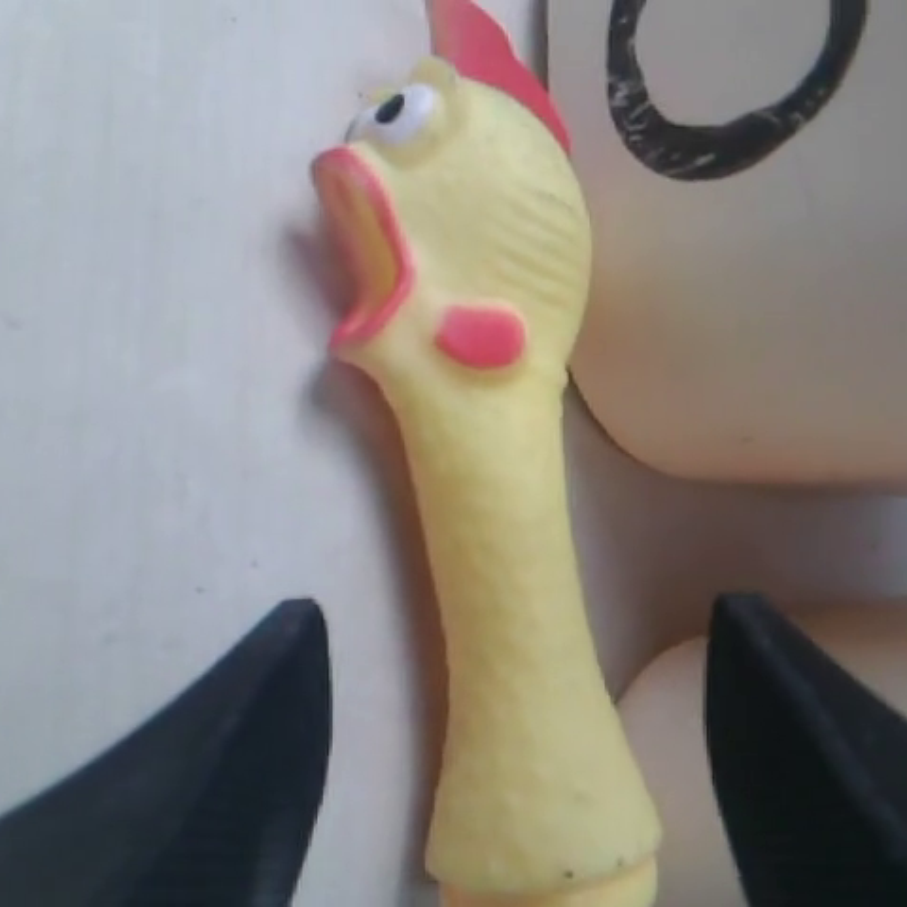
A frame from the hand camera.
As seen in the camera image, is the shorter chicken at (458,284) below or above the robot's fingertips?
above

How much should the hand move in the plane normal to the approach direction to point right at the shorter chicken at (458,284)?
left 1 cm and up 4 cm

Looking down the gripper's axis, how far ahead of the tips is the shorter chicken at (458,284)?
6 cm

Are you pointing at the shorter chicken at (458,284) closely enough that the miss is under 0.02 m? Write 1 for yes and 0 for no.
0

